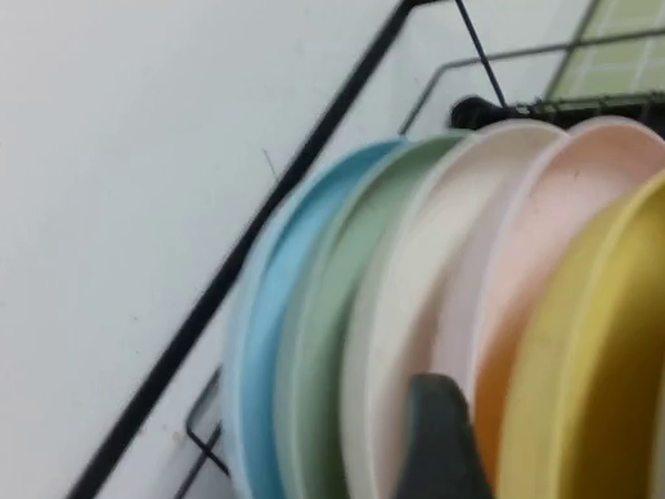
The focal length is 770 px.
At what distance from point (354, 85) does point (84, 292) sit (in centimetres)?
21.4

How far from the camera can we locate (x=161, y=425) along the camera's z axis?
0.421 m

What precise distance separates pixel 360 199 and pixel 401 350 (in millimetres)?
64

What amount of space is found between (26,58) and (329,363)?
201mm

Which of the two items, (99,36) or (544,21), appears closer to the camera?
(99,36)

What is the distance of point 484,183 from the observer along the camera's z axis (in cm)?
26.6

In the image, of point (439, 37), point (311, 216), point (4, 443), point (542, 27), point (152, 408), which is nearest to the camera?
point (311, 216)

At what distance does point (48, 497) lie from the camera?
373mm

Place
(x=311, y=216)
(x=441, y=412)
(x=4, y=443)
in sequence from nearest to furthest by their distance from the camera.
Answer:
(x=441, y=412), (x=311, y=216), (x=4, y=443)

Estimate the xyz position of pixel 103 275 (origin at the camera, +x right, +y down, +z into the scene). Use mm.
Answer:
(-114, 13, 383)

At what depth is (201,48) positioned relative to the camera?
40.9 cm

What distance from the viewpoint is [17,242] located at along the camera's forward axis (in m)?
0.348

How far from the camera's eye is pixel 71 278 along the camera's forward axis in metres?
0.370

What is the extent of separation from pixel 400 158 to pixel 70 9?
0.584 ft

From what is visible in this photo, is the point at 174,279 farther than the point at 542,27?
No

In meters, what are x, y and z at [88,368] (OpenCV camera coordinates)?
(-0.121, 0.059, 0.383)

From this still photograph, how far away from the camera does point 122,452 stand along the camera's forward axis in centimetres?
40.5

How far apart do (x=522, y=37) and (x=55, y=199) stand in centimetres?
41.2

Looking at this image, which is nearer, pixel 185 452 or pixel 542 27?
pixel 185 452

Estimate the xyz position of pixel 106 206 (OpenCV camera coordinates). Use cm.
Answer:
(-11.2, -2.1, 38.0)

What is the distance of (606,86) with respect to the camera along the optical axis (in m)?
0.618

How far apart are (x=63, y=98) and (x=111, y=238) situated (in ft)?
0.235

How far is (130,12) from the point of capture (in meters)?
0.378
